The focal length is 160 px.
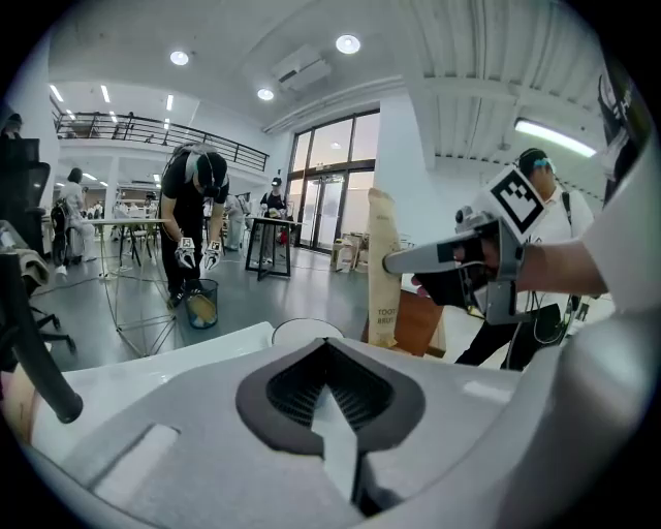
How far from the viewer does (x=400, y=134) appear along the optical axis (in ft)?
9.219

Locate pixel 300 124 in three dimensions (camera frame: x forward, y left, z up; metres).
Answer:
(4.469, 1.044, 4.956)

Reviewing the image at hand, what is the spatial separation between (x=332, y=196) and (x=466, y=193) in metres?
3.413

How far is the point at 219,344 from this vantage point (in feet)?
0.670

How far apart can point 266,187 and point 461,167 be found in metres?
6.248

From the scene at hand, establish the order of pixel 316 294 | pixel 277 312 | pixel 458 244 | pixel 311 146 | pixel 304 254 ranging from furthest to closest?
pixel 311 146 → pixel 304 254 → pixel 316 294 → pixel 277 312 → pixel 458 244

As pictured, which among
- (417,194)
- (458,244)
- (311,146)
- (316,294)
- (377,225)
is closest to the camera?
(458,244)

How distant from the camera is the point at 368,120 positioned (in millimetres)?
3560

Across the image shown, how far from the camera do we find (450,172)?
2.400 m

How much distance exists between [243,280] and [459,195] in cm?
393.6

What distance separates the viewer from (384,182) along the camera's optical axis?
3.182 m

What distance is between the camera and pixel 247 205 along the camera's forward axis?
3.278 m

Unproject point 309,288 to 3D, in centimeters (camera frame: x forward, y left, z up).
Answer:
(186.5, 24.1, -32.1)

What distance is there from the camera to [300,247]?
5.053 m

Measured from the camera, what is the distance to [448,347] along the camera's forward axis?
4.405 feet

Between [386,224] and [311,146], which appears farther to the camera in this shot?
[311,146]

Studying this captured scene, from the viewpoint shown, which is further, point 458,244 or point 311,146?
point 311,146

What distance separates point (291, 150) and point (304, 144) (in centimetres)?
55.2

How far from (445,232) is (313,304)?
287.5 cm

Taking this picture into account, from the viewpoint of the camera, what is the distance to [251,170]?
5.080m

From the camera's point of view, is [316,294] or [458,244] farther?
[316,294]

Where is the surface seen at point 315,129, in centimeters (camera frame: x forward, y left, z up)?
(460.7, 49.0, 478.8)

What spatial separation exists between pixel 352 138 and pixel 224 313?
5.169m
